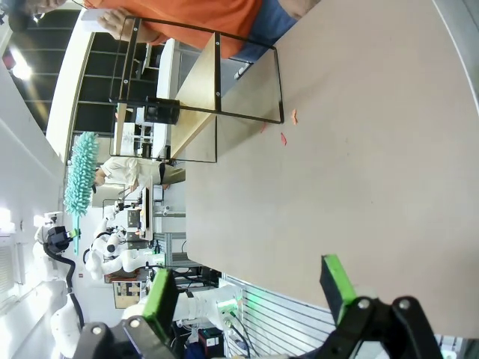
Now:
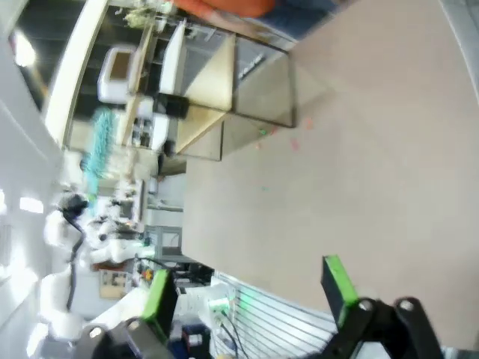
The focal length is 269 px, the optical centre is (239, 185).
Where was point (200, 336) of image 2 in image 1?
[217, 339]
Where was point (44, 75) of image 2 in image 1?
[41, 91]
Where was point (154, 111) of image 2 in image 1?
[146, 117]
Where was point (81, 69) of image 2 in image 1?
[77, 84]
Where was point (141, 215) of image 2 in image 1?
[148, 223]
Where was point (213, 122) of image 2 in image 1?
[201, 123]
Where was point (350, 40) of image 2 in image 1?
[331, 27]
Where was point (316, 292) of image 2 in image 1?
[318, 289]
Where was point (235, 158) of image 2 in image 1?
[230, 158]
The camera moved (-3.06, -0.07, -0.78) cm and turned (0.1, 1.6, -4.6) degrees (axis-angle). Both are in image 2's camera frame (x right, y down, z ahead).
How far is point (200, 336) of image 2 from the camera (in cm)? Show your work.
Match in image 1: (217, 339)
Lens distortion: too large to triangulate
Depth: about 207.0 cm
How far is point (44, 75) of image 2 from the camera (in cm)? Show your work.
Match in image 1: (41, 91)
Lens distortion: too large to triangulate
Depth: about 442.5 cm
